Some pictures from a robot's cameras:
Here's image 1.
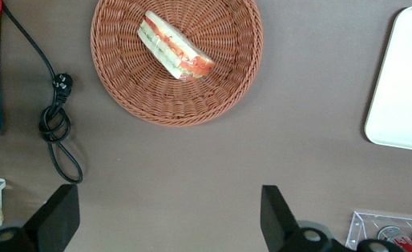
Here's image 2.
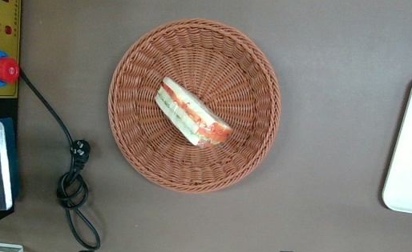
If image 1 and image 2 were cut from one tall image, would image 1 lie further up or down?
down
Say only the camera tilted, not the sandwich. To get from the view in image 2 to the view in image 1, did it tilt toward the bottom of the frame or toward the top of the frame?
toward the bottom of the frame
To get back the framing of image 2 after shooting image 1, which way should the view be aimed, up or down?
up
